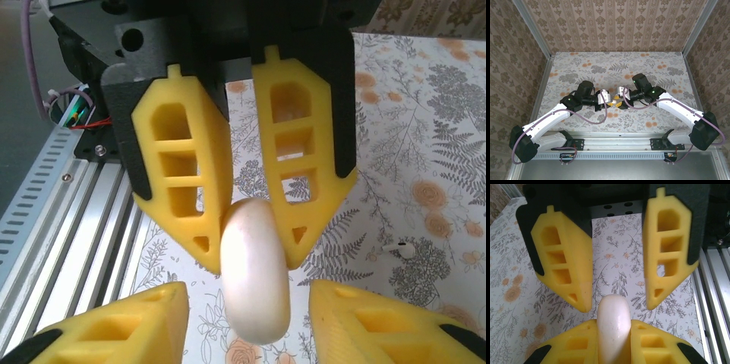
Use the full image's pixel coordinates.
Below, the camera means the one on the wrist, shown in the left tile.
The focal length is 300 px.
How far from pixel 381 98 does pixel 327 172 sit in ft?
1.400

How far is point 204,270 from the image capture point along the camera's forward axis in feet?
0.974

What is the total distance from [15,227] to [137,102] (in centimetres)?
33.5

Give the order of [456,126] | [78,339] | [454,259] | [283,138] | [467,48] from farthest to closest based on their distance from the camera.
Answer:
[467,48] > [456,126] > [454,259] > [283,138] > [78,339]

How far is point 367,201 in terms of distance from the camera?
34.4 centimetres

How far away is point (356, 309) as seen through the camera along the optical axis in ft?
0.231

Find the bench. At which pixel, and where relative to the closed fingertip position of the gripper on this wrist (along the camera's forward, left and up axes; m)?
(425, 136), offset (0.312, -0.247, 0.098)

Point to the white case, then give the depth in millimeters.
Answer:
[255,265], 81 millimeters

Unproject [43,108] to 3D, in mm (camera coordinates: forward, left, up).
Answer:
(339, 233, 85)

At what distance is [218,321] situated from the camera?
270mm

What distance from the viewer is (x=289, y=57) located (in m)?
0.075

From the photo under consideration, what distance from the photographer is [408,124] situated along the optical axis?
41.8 centimetres

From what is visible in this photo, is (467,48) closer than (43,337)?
No

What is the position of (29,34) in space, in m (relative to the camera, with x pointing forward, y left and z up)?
(0.288, 0.212, 0.145)

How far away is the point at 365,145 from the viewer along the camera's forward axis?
39.4 centimetres

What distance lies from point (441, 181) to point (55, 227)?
45.5cm

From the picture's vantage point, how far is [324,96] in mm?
77

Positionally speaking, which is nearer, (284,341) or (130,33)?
(130,33)

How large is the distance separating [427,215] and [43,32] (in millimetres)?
684
